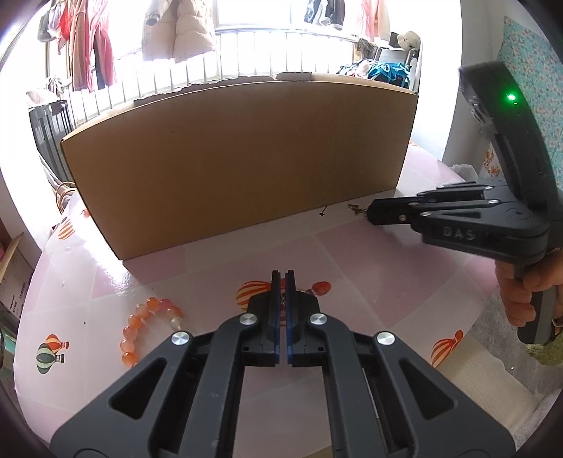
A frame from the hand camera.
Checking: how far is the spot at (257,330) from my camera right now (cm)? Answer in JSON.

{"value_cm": 7.5}

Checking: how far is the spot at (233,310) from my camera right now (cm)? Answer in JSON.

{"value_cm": 12.2}

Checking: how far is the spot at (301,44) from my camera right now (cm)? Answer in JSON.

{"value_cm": 146.8}

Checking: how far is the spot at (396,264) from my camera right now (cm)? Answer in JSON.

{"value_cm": 14.5}

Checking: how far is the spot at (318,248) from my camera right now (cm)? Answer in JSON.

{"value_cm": 16.0}

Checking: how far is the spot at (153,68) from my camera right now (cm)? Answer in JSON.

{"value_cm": 117.8}

